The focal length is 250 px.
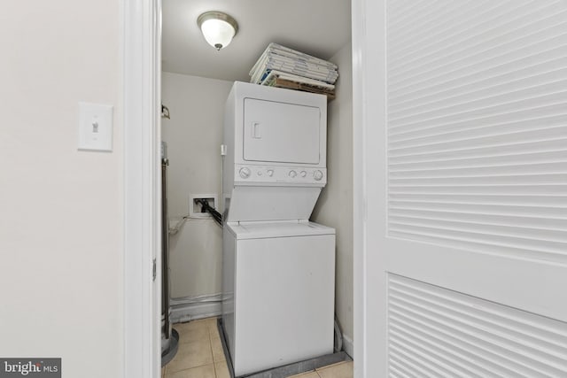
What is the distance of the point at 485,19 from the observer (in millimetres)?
634

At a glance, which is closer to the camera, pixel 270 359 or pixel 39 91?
pixel 39 91

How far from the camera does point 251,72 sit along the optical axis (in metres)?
2.23

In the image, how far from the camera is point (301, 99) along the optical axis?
1940mm

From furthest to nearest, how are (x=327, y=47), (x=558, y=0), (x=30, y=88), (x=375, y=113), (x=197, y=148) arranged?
(x=197, y=148)
(x=327, y=47)
(x=375, y=113)
(x=30, y=88)
(x=558, y=0)

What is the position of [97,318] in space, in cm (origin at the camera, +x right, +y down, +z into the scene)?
(-53, 37, 72)

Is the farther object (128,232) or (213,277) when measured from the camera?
(213,277)

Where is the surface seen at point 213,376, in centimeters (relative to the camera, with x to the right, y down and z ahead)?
(-46, 122, 165)

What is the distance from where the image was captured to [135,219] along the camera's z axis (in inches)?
29.1

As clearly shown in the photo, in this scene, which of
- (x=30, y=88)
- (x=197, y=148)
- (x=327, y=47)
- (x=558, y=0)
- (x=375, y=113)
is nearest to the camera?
(x=558, y=0)

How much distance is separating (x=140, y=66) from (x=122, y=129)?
0.62 feet

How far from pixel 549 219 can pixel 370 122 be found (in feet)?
1.86

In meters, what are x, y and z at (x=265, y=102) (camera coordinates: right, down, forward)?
(-0.13, -0.63, 1.85)

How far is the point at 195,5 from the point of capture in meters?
1.53

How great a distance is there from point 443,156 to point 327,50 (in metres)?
1.67

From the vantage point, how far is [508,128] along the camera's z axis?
23.7 inches

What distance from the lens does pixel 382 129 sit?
0.90 meters

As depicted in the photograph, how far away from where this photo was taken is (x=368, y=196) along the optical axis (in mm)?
962

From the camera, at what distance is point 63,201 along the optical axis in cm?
69

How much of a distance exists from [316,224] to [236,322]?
94 centimetres

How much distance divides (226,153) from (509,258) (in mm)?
1879

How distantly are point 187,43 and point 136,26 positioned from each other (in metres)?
1.37

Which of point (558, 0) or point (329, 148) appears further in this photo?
point (329, 148)
